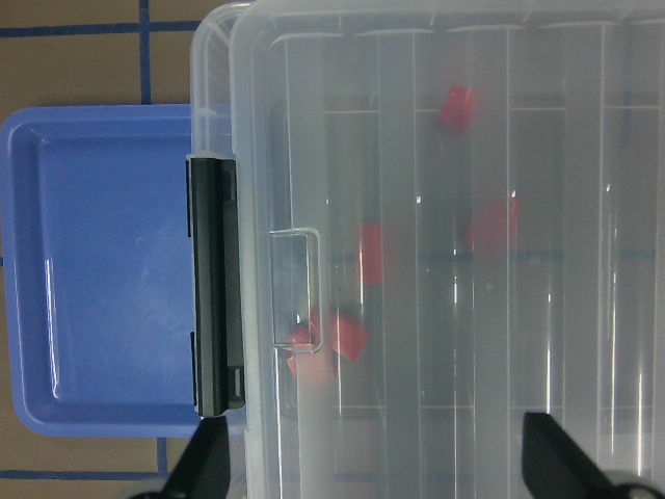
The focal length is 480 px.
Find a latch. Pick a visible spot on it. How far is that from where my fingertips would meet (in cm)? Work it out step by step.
Where the fingertips would meet: at (372, 424), depth ≈ 16.0 cm
Latch: at (212, 281), depth ≈ 32.8 cm
Ahead = object depth − fingertip depth = 32.8 − 16.0 = 16.8 cm
Right of the fingertips ≈ -9.6 cm
Down from the fingertips ≈ -3.7 cm
Straight-line distance = √(ahead² + right² + down²) = √(16.8² + (-9.6)² + (-3.7)²) = 19.7 cm
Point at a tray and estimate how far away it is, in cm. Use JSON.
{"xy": [103, 270], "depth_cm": 50.5}
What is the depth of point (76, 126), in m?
0.476
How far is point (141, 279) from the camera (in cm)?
50.4
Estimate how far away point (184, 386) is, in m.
0.511
